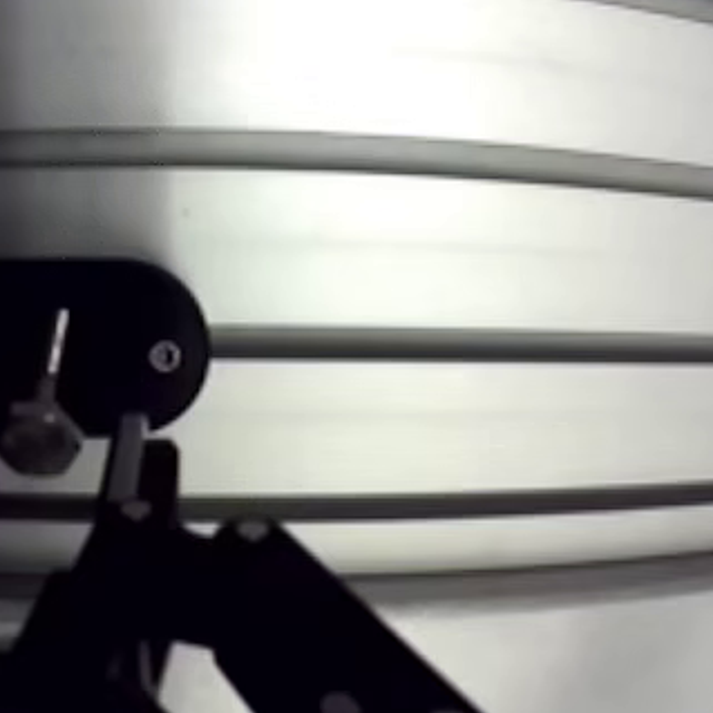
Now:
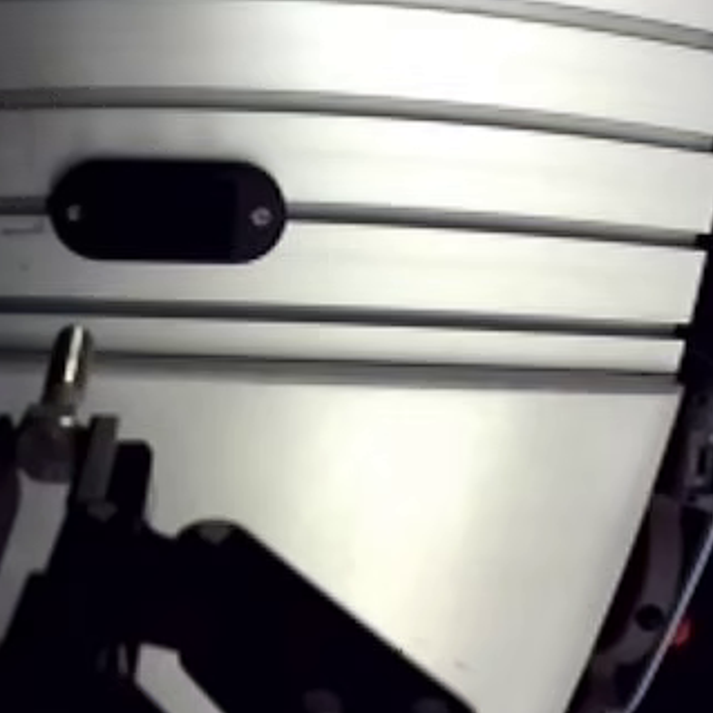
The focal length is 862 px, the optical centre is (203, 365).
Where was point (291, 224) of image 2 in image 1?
[218, 366]
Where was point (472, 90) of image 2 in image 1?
[524, 124]
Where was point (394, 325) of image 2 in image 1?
[394, 518]
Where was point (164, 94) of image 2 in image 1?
[2, 146]
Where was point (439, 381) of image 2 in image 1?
[465, 599]
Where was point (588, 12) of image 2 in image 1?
out of view
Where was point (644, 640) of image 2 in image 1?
out of view
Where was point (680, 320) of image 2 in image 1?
out of view
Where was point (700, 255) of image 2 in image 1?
out of view
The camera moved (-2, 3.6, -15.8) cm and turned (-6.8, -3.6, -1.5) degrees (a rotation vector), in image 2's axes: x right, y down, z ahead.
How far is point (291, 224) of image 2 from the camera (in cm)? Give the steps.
Same point in image 1: (218, 366)
Lens distortion: small
Without the rotation = (218, 366) rotated by (6.8, 3.6, 1.5) degrees = (274, 264)
Disparity in y = 264 - 224 = 40 px
Pixels from centre = 264 - 365 = -101 px
Depth = (focal length * move down - pixels from centre * move ahead) / disparity = (862 * 3.6 - (-101) * (-15.8)) / 40 = (3103.2 - 1595.8) / 40 = 1507.4 / 40 = 37.7 cm
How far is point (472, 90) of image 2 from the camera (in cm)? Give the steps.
Same point in image 1: (524, 124)
Lens distortion: too large to triangulate
Depth by eye ≈ 34.9 cm
